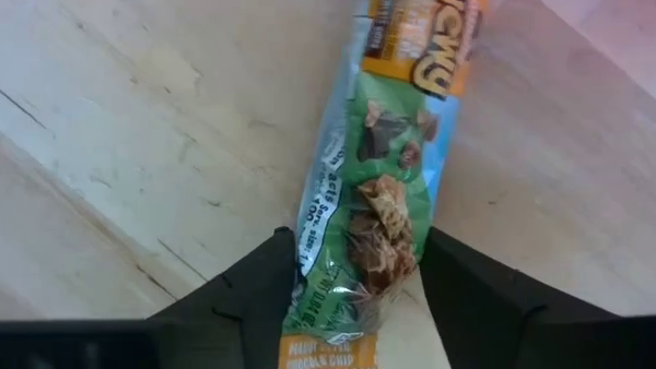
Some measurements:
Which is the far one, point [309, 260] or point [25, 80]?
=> point [25, 80]
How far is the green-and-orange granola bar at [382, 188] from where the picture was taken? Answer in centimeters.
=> 8.6 cm
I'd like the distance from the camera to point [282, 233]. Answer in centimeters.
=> 10.0 cm
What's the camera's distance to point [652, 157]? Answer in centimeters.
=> 10.0 cm
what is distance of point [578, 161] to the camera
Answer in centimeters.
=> 10.1 cm
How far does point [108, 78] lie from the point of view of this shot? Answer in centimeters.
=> 11.0 cm
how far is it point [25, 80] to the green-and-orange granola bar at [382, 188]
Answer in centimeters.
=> 11.7 cm
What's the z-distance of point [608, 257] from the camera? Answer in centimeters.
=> 10.4 cm
